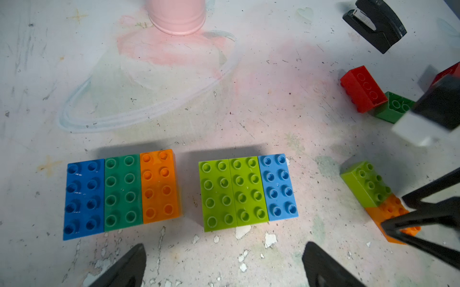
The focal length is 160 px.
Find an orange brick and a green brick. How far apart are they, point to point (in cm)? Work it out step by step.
Orange brick: at (162, 207), depth ≈ 15.0 cm
Green brick: at (122, 194), depth ≈ 14.9 cm
Offset across the image ≈ 3.8 cm
Depth offset = 15.0 - 14.9 = 0.1 cm
Total distance = √(offset across the image² + depth offset²) = √(3.8² + 0.1²) = 3.8 cm
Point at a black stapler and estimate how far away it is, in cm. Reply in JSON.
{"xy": [374, 20], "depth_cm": 28.1}
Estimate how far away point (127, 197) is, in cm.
14.8
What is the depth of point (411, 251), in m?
0.205
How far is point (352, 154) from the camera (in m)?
0.235
